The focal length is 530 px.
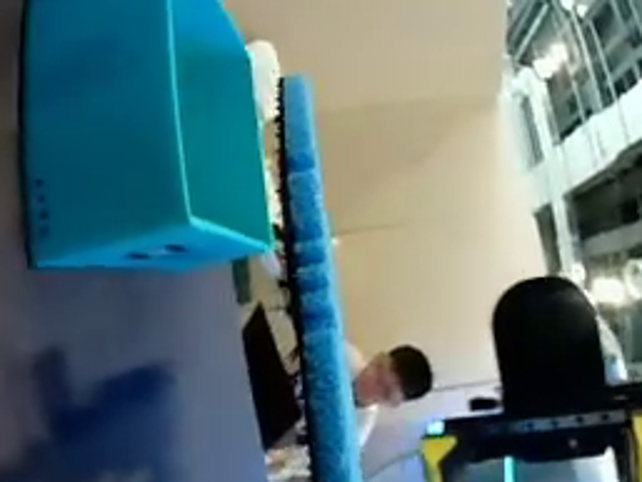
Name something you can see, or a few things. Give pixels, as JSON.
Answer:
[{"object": "thin blue strip", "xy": [321, 398]}]

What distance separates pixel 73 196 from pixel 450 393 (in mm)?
2151

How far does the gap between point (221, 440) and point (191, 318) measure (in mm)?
200

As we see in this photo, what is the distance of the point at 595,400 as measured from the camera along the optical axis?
262 millimetres

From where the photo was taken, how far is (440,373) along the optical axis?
229.4 centimetres

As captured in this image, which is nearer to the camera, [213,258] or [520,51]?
[213,258]

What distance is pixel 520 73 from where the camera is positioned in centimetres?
658.3

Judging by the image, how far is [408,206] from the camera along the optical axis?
255.3 centimetres

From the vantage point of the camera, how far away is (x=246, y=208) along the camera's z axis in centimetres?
73.4

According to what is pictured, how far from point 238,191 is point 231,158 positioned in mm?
49

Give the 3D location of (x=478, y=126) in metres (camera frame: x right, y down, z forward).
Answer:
(0.801, -0.634, 2.667)

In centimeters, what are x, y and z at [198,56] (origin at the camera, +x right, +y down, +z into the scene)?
(-17.1, -26.9, 70.7)

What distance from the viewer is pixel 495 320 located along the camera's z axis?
1.000 ft

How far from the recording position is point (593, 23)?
17.885ft

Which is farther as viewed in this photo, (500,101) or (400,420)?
(500,101)

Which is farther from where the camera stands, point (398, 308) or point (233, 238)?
point (398, 308)

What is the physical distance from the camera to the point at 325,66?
8.632ft

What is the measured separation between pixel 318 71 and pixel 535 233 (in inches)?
53.38
